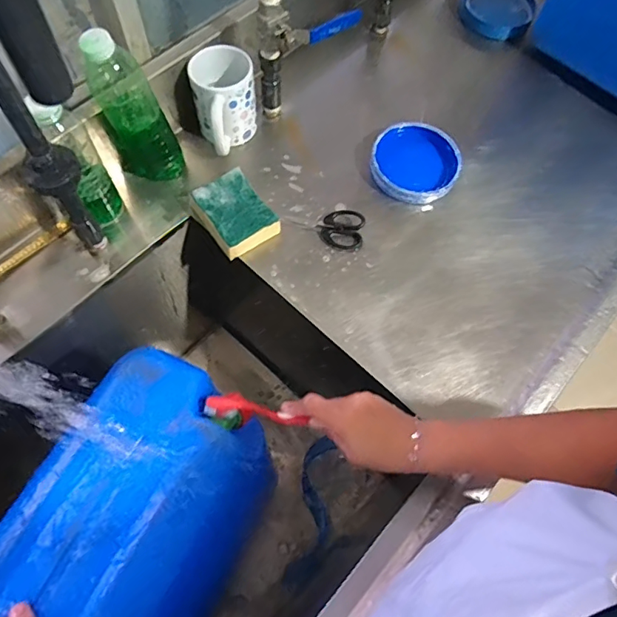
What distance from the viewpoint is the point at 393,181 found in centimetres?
66.0

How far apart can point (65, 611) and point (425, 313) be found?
47.1cm

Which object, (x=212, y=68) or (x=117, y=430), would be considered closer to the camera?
(x=117, y=430)

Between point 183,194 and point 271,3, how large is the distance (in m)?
0.248

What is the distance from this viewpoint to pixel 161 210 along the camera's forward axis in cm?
65.1

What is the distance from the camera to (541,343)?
23.79 inches

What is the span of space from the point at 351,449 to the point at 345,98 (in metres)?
0.659

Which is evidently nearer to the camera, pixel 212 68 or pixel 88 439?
pixel 88 439

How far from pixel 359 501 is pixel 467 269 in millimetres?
440

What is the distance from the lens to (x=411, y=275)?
2.095ft

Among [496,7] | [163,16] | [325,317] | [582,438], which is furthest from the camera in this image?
[496,7]

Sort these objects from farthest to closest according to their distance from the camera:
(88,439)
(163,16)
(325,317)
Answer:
1. (163,16)
2. (325,317)
3. (88,439)

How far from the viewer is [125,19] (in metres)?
0.634

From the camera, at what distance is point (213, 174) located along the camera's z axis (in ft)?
2.326

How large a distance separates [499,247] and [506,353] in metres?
0.151

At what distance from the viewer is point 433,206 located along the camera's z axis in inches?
26.42

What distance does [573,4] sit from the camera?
0.725m

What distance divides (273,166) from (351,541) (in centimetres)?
60.6

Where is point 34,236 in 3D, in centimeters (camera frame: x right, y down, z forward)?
(-34.0, -8.9, 61.5)

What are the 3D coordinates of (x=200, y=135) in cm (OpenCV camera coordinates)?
(-15.3, -24.3, 70.0)

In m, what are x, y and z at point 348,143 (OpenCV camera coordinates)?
(0.075, -0.313, 0.942)

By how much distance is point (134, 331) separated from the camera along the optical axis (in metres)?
0.715

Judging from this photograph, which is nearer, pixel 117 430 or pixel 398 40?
pixel 117 430
